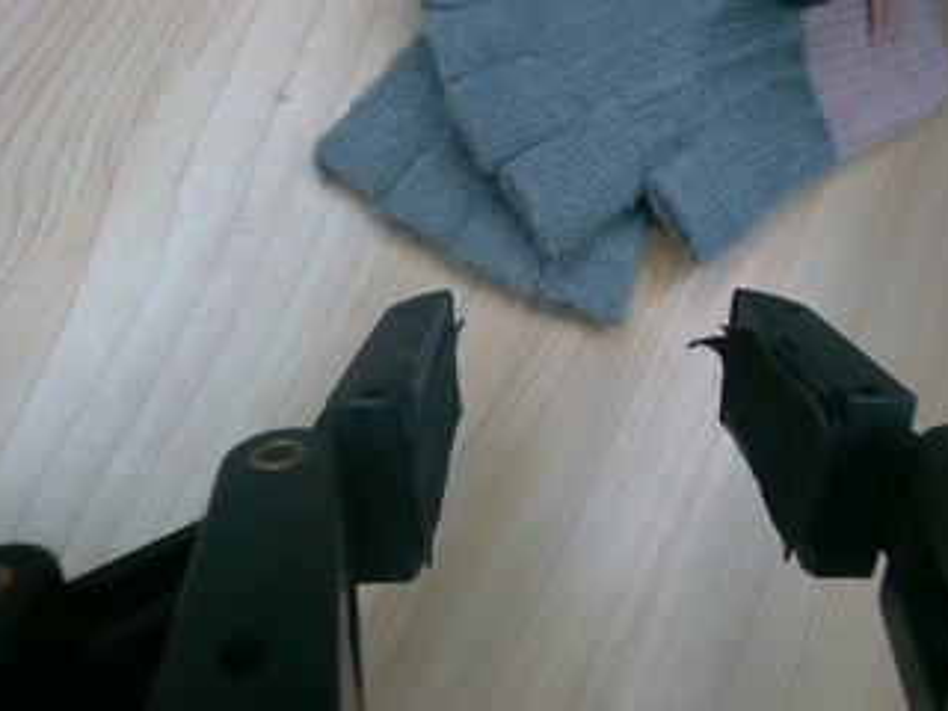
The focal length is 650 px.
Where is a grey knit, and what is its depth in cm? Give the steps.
Position in the image: (392, 152)
Edges: (362, 98), (624, 305)
Size in the image = sqrt((624 - 362)^2 + (305 - 98)^2) = 334 px
Real size: about 9.1 cm
Depth = focal length * real size / size in the image = 650 * 9.1 / 334 = 17.7 cm
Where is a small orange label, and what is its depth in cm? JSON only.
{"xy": [890, 37], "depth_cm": 20.1}
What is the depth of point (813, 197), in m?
0.199
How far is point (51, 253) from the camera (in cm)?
15.7
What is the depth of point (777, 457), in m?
0.090
